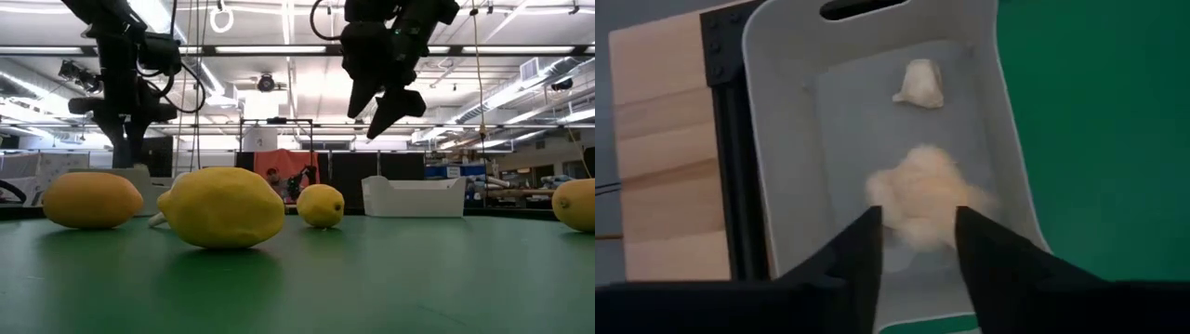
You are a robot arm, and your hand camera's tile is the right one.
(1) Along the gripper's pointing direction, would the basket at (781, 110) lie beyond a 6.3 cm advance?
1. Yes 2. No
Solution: 1
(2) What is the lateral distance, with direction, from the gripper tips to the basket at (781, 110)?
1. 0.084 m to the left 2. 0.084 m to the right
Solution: 1
